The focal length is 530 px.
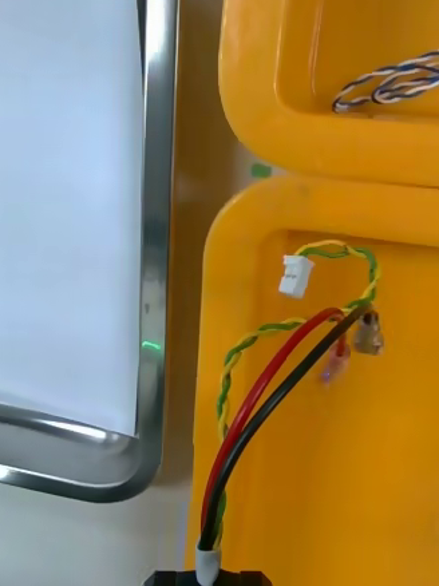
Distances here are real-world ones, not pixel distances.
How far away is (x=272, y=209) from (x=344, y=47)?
3.27 inches

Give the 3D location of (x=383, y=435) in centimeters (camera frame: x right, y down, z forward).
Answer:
(7.4, 6.4, 23.4)

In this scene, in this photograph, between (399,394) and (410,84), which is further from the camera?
(399,394)

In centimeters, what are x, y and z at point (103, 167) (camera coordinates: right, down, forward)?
(-4.8, -5.2, 22.4)

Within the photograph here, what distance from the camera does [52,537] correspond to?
304 mm

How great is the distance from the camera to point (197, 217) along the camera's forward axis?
22.9cm

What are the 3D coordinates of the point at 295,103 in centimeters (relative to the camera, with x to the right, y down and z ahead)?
(2.1, -5.2, 14.9)

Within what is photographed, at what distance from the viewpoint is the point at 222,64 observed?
144mm

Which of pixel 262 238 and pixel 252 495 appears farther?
pixel 252 495

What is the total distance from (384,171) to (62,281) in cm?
15.7

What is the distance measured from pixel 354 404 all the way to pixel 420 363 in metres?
0.03

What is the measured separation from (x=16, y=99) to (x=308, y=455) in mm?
203

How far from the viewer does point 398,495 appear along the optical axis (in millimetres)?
241

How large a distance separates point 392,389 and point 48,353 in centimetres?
16.3

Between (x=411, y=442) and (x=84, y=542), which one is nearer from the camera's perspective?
(x=411, y=442)

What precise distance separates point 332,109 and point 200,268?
84 millimetres

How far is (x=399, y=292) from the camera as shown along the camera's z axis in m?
0.21

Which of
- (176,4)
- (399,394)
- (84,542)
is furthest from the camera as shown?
(84,542)

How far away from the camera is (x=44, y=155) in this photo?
0.23 metres

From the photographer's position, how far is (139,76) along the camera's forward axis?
0.679 feet

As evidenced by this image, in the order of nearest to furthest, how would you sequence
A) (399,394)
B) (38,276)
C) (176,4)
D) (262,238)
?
(262,238) < (176,4) < (399,394) < (38,276)

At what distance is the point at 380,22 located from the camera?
0.624 ft

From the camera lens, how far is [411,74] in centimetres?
19.0
